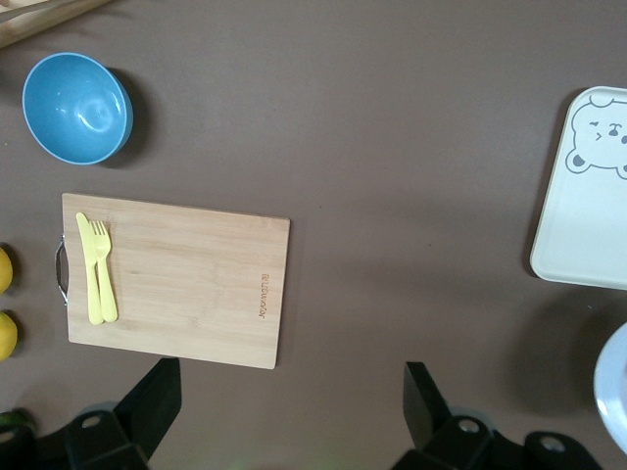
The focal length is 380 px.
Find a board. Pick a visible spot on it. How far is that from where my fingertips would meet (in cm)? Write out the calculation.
Where the fingertips would meet: pixel (292, 382), depth ≈ 16.4 cm
Board: pixel (186, 283), depth ≈ 56.3 cm
Ahead = object depth - fingertip depth = 56.3 - 16.4 = 39.9 cm
Right of the fingertips ≈ -18.3 cm
Down from the fingertips ≈ 0.4 cm
Straight-line distance = sqrt(ahead^2 + right^2 + down^2) = sqrt(39.9^2 + (-18.3)^2 + 0.4^2) = 43.9 cm
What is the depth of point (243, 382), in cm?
61.3
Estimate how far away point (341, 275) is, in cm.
56.6
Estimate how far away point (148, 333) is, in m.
0.585
